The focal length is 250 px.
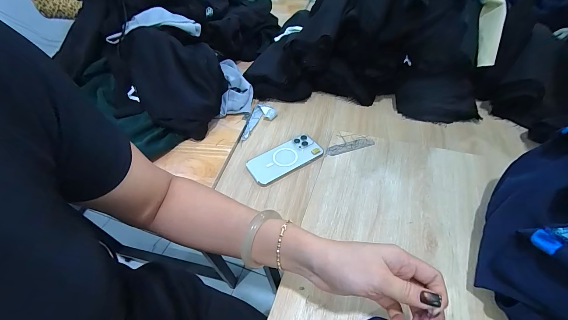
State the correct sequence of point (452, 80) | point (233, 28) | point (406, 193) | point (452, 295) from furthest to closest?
point (233, 28) > point (452, 80) > point (406, 193) > point (452, 295)

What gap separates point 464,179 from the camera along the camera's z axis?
17.33 inches

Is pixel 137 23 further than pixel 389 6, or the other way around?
pixel 137 23

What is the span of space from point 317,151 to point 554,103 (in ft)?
1.612

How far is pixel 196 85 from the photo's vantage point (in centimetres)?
60.5

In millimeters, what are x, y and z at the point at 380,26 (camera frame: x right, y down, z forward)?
(212, -294, 559)

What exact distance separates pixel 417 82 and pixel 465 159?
0.223m

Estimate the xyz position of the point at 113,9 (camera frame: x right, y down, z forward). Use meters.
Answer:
(-0.425, -0.375, 0.633)

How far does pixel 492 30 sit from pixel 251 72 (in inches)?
21.94

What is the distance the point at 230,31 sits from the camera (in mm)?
796

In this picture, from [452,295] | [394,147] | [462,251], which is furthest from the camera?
[394,147]

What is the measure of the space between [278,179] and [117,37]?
0.561 meters

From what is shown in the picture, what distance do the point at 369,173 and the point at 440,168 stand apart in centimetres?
12.7

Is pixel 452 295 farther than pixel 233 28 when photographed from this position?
No

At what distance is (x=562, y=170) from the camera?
0.310 m

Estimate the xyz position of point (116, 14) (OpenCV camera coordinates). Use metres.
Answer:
(-0.419, -0.363, 0.635)

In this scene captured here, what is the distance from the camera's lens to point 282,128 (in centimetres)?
63.6

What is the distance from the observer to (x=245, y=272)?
1.124 m

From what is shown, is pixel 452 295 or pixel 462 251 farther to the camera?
pixel 462 251

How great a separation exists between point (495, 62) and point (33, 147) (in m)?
0.737

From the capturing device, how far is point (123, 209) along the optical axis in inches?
11.15

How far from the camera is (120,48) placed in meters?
0.659

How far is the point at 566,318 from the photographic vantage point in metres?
0.244
